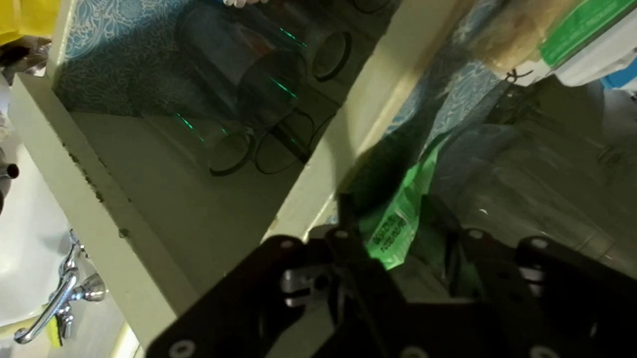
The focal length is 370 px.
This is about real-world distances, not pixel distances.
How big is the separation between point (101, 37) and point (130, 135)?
9.5 centimetres

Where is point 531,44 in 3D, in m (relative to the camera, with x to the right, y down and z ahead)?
(0.096, -0.062, 0.166)

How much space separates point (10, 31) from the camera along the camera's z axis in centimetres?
55.4

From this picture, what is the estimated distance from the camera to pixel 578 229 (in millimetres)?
235

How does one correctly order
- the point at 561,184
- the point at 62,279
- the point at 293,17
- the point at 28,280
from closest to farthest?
the point at 561,184 < the point at 293,17 < the point at 62,279 < the point at 28,280

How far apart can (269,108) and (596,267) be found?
1.032ft

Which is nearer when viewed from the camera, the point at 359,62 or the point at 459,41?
the point at 459,41

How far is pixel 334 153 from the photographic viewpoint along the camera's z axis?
171mm

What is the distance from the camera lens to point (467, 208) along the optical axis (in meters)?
0.271

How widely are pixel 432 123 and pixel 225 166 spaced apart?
24.0 cm

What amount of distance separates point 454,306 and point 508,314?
1.6 cm

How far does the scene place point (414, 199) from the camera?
173mm

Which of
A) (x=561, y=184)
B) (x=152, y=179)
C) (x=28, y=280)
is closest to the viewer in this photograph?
(x=561, y=184)

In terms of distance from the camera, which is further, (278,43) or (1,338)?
(1,338)

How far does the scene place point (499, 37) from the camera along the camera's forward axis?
16.5 centimetres

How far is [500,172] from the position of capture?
252mm

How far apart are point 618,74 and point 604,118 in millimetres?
75

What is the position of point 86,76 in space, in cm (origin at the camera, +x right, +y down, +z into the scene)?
(-22.8, -10.1, 35.6)

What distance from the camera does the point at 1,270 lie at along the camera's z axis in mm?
951

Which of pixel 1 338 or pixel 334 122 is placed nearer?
pixel 334 122

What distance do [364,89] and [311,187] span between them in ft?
0.174

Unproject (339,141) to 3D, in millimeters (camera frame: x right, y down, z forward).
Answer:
(8, -18, 169)

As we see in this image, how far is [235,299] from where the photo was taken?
0.307 feet
